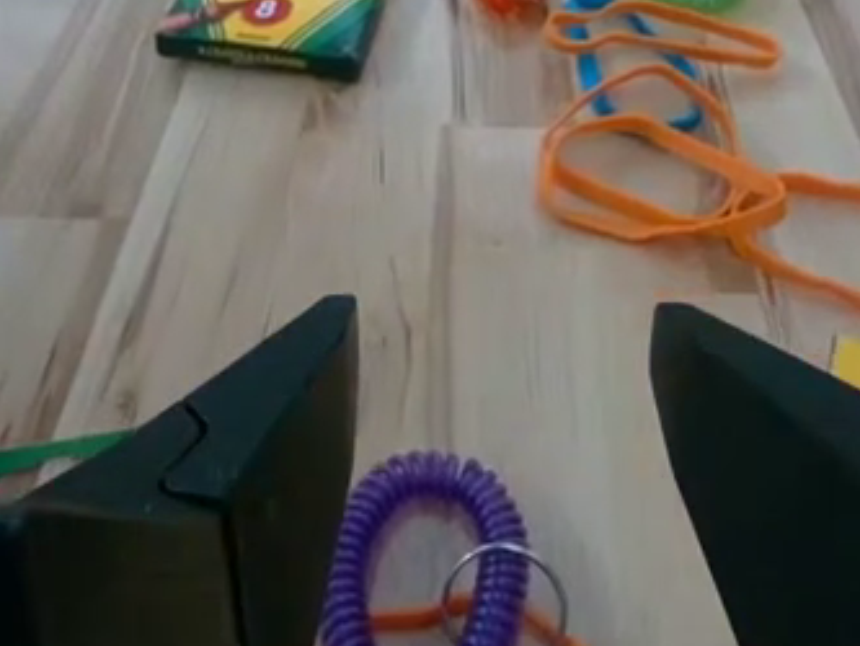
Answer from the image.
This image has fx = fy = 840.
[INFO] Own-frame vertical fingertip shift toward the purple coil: down
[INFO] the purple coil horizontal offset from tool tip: 12 mm left
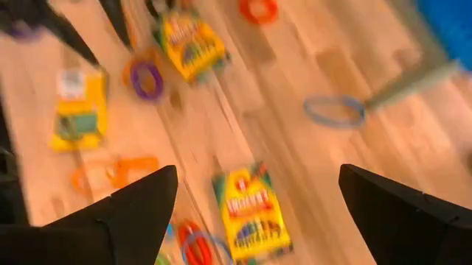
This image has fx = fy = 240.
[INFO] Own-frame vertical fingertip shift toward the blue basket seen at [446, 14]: up
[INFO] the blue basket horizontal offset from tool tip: 259 mm right
